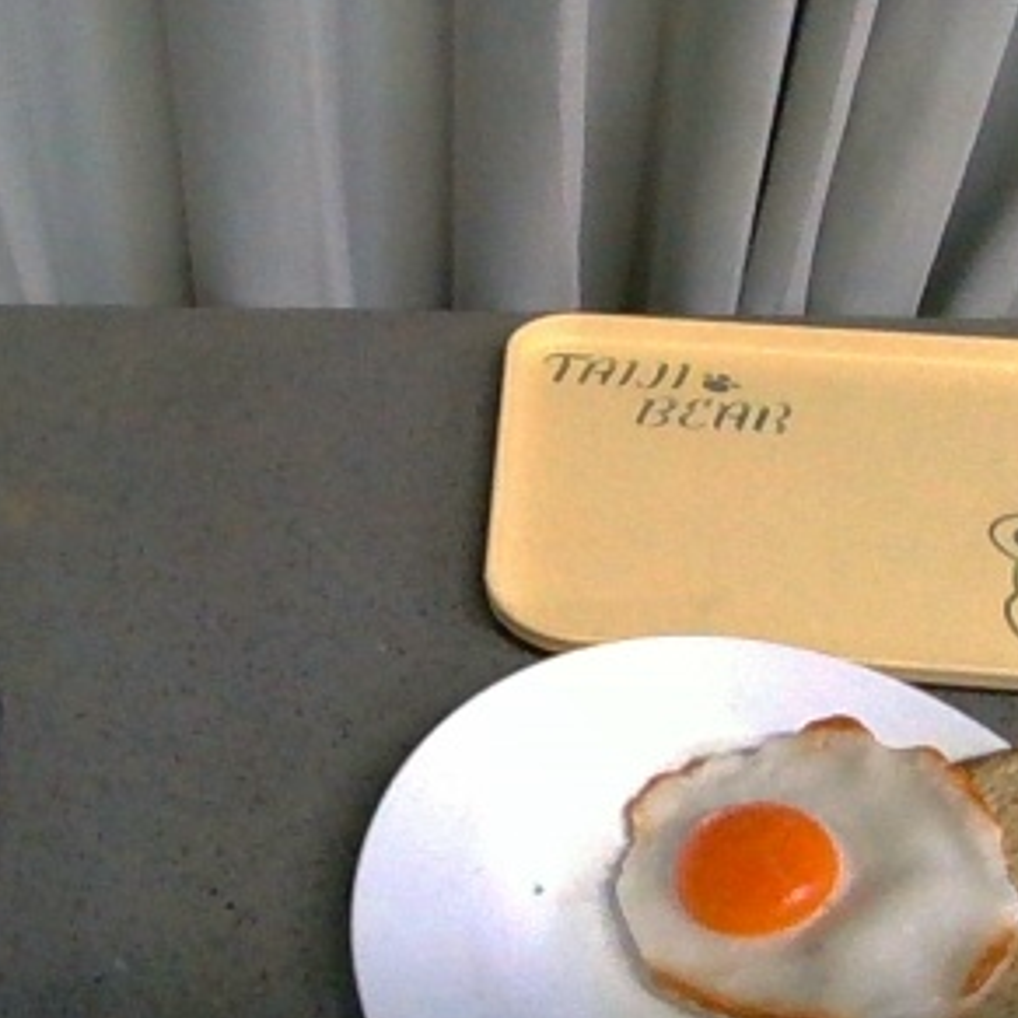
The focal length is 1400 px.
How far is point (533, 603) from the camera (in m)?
0.49
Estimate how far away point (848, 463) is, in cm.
56.5
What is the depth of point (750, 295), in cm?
69.2
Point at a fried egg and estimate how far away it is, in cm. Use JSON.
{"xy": [809, 883], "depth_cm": 34.8}
